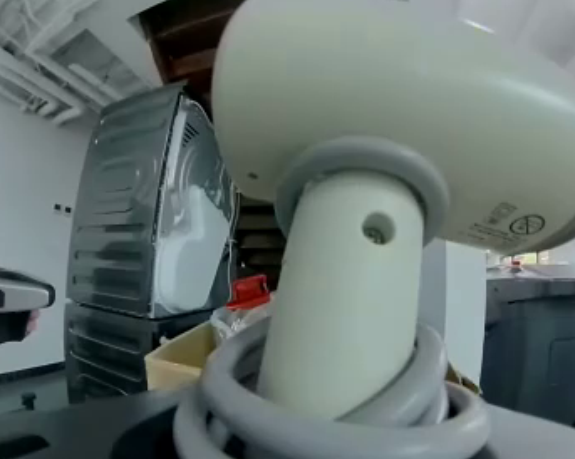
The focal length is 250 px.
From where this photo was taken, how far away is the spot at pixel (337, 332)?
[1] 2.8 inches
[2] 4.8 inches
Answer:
[1]
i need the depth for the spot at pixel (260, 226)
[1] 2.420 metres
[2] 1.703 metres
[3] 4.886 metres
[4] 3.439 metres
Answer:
[1]
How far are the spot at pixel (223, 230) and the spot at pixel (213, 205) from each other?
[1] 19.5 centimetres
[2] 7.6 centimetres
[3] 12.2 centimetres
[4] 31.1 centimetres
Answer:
[3]
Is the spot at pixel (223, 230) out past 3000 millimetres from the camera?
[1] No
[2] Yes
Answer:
[1]
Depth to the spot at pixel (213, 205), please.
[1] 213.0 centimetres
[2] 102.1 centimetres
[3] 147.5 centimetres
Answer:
[2]
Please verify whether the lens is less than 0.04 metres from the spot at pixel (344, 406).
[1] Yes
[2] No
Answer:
[2]
